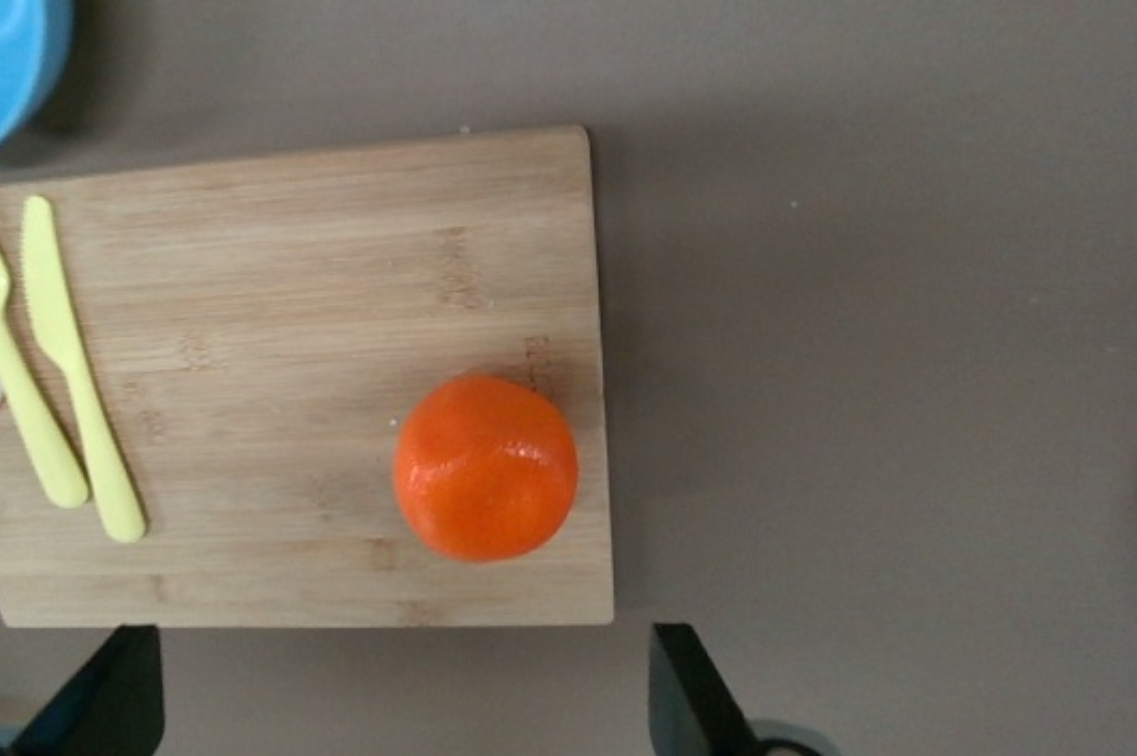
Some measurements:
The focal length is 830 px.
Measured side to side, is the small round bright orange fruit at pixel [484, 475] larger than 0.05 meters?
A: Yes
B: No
A
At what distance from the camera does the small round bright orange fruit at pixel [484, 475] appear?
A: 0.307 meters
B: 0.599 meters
A
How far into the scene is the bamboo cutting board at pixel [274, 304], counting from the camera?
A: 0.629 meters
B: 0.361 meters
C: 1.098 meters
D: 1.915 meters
B
